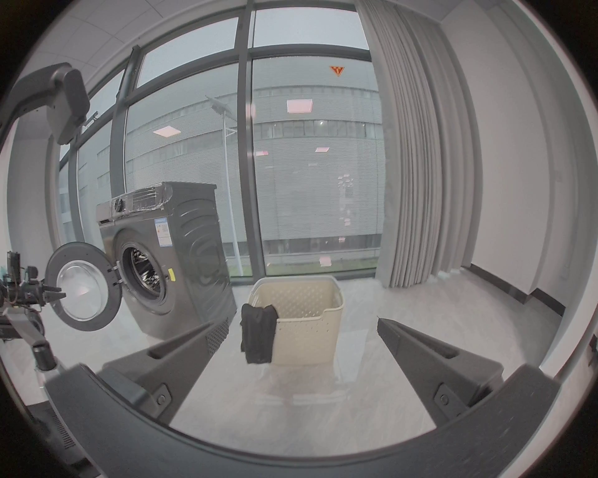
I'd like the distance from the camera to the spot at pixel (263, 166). 1.148m
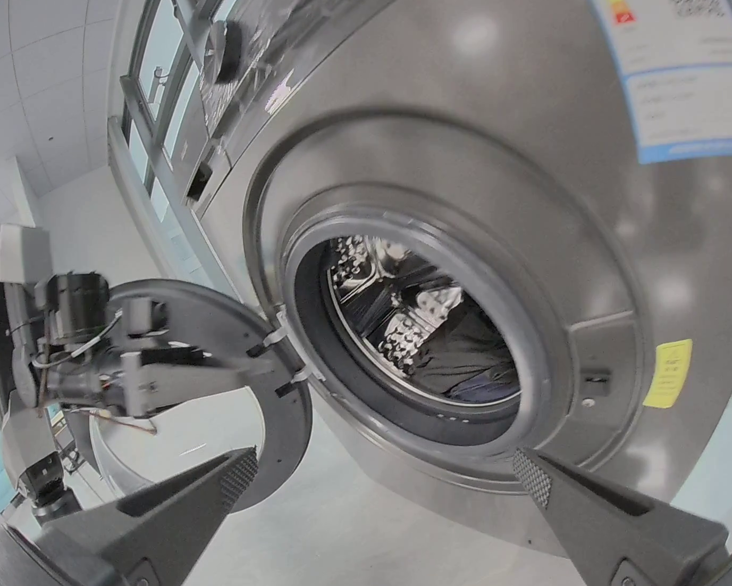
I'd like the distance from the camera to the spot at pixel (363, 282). 0.652m
